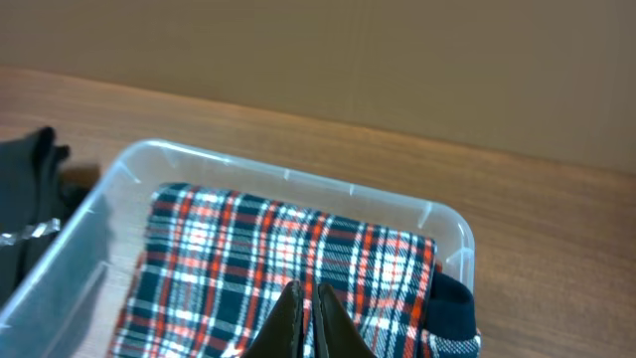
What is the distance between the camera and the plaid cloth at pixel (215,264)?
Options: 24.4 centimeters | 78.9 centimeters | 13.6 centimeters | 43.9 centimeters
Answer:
24.4 centimeters
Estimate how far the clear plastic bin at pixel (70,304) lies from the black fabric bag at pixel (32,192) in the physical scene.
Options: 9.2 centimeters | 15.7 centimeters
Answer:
15.7 centimeters
